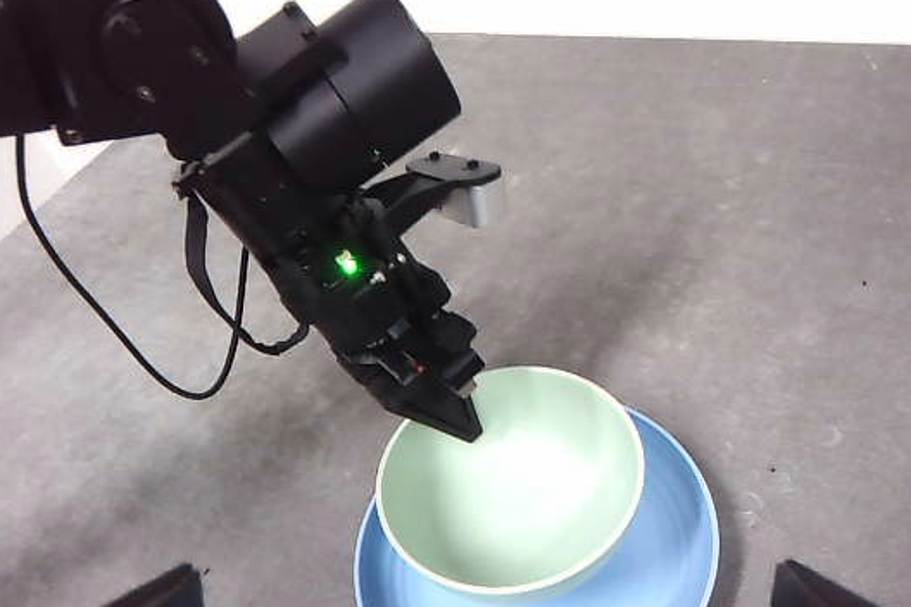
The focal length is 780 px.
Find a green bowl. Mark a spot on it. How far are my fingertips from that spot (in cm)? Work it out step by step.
Where the fingertips would meet: at (492, 587), depth ≈ 12.3 cm
Green bowl: at (504, 514), depth ≈ 41.8 cm
Forward = object depth - fingertip depth = 41.8 - 12.3 = 29.5 cm
Right of the fingertips ≈ 0.9 cm
Down from the fingertips ≈ 3.2 cm
Total distance = sqrt(forward^2 + right^2 + down^2) = sqrt(29.5^2 + 0.9^2 + 3.2^2) = 29.7 cm
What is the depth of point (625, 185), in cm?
63.2
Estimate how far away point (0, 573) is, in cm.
52.8
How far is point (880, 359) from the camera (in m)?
0.474
